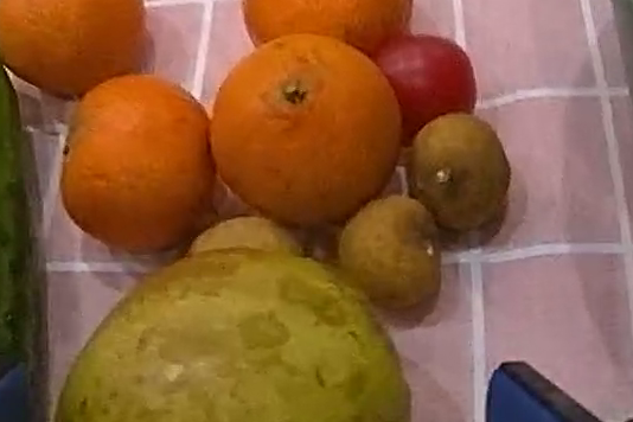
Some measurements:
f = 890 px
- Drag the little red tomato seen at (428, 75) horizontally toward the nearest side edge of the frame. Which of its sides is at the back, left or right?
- left
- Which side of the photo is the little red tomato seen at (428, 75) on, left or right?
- right
